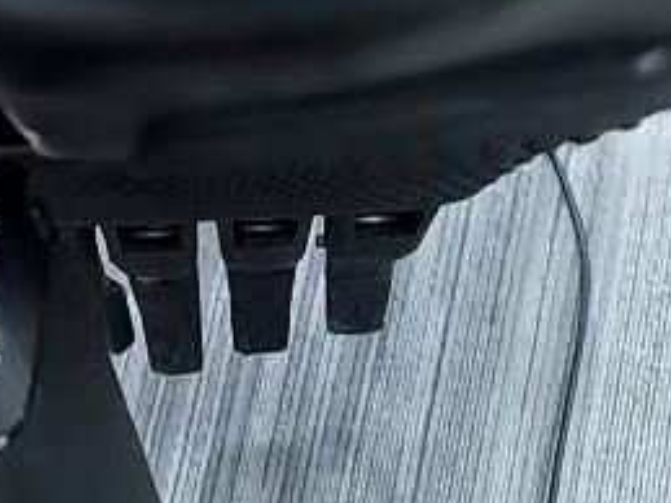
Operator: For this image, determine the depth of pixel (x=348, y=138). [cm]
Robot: Approx. 6.5 centimetres
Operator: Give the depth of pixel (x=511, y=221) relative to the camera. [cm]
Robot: Approx. 57.2 centimetres
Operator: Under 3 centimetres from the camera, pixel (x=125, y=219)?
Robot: No
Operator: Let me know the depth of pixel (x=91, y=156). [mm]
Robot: Approx. 63 millimetres
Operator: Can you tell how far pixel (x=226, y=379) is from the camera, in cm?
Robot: Approx. 52.1 centimetres
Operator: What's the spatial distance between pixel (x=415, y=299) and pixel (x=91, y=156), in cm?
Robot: Approx. 49.4 centimetres
